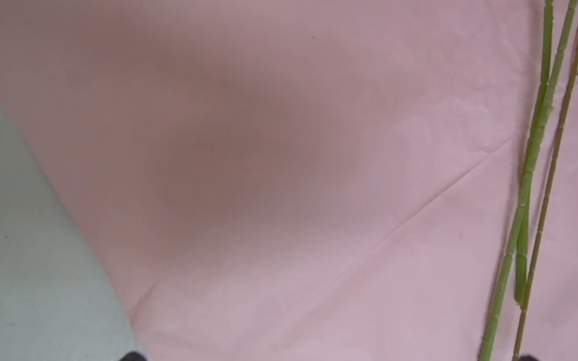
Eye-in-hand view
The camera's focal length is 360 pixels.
The spot at column 246, row 106 sits nineteen centimetres from the camera.
The spot at column 204, row 220 sits nineteen centimetres from the camera.
The spot at column 161, row 335 sits eighteen centimetres from the camera.
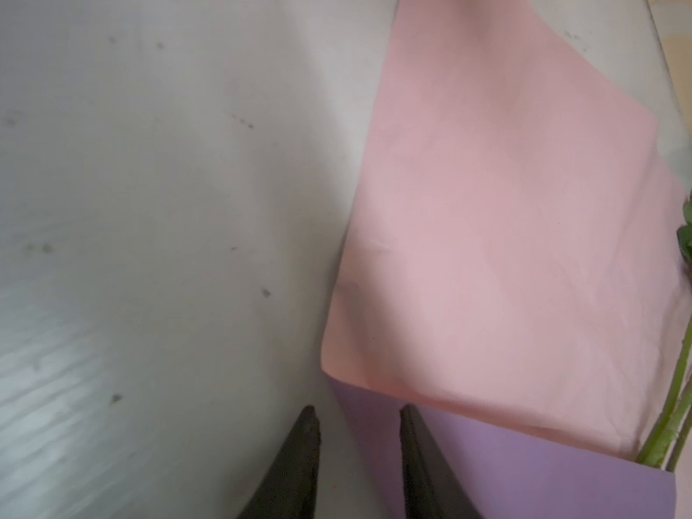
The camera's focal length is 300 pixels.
The spot at column 227, row 135 sits ten centimetres from the camera.
The spot at column 580, row 365 sits seventeen centimetres from the camera.
The spot at column 621, row 239 sits twenty-two centimetres from the camera.
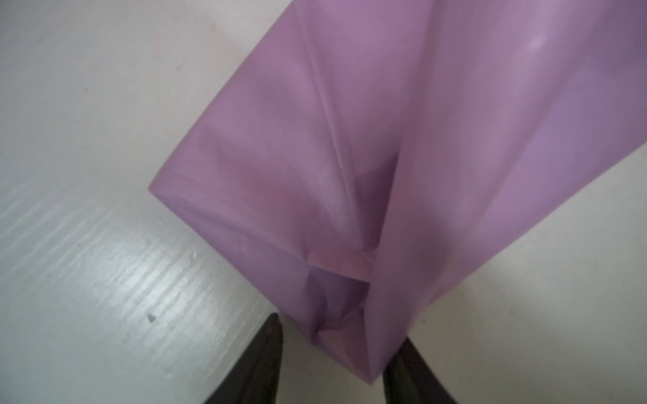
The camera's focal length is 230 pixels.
The spot at column 267, row 63 sits eleven centimetres from the camera.
The spot at column 149, row 31 sits ten centimetres from the camera.
The spot at column 201, row 358 sits nine centimetres from the camera.
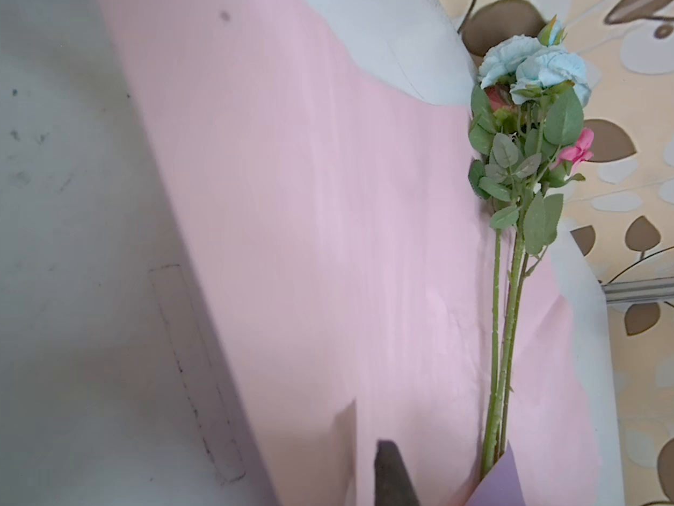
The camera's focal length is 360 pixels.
The spot at column 185, row 437 sits fifteen centimetres from the camera.
The spot at column 117, row 428 sits thirteen centimetres from the camera.
The spot at column 614, row 84 sits forty-four centimetres from the camera.
